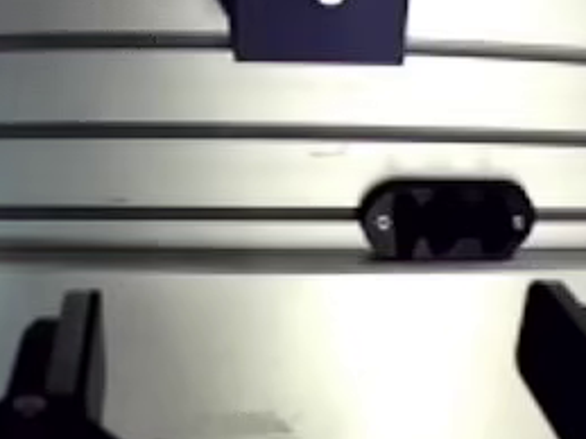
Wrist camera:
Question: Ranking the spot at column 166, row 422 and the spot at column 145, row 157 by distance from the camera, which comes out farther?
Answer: The spot at column 166, row 422

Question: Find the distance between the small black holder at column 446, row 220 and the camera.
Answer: 48.2 cm

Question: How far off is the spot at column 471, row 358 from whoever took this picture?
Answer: 54.2 cm

